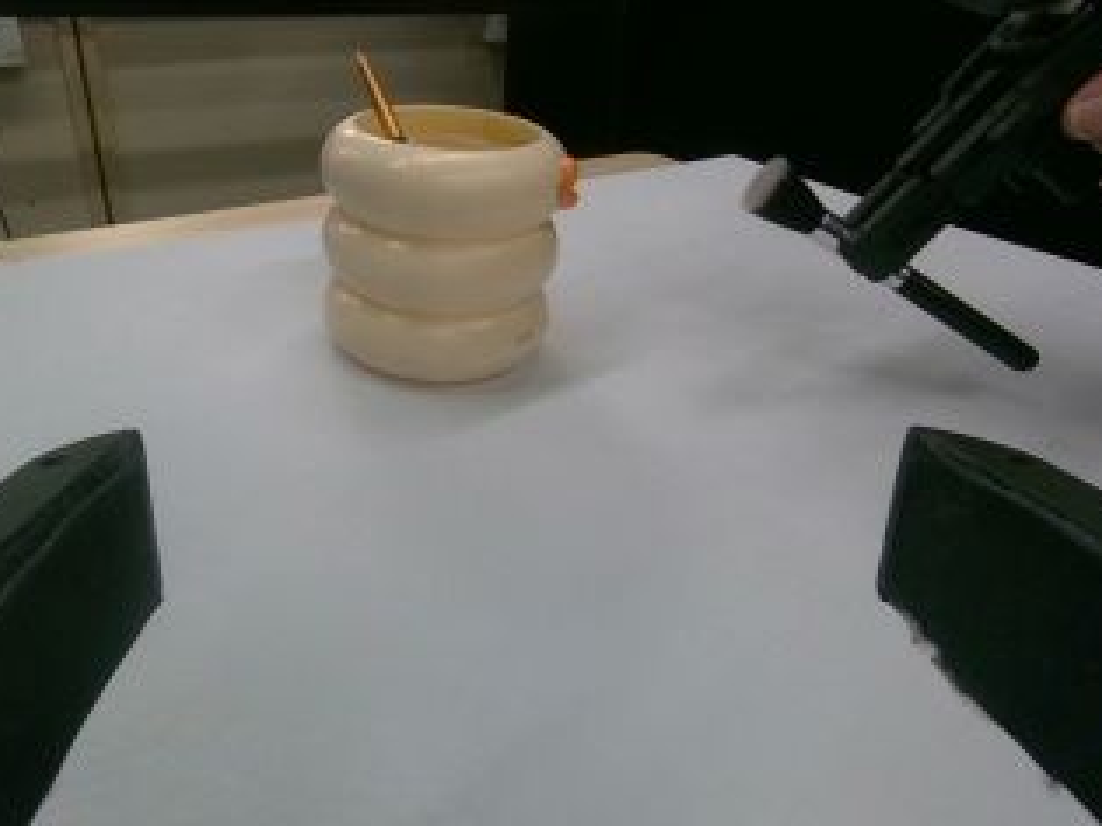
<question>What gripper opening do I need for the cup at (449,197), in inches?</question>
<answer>~3.8 in</answer>
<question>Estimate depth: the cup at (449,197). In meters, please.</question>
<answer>~0.279 m</answer>
